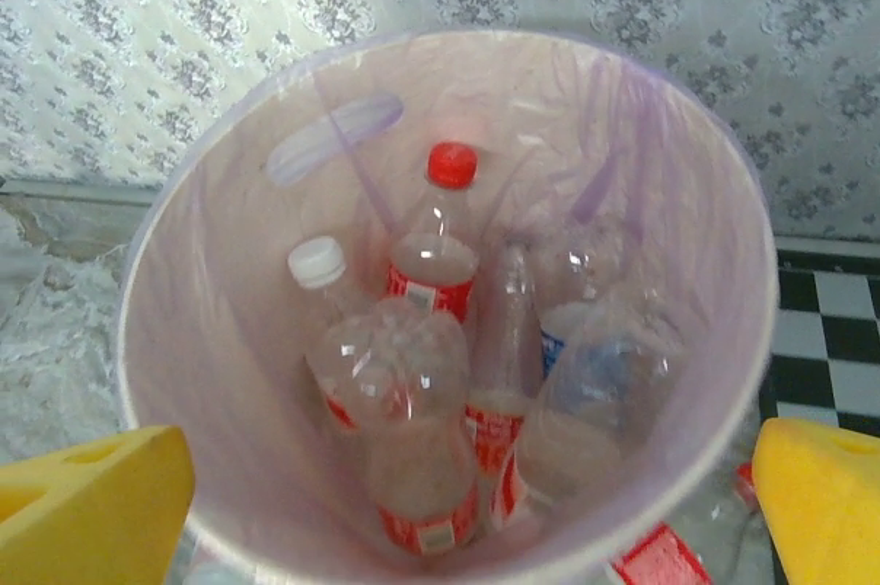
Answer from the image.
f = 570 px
> Is the bin at pixel (204, 265) less or more of a hazard to an arm working on the right side of the view than to one on the left?
less
> Where would the bin at pixel (204, 265) land, bottom or top, once the image is given a quarter-turn counterclockwise?
bottom
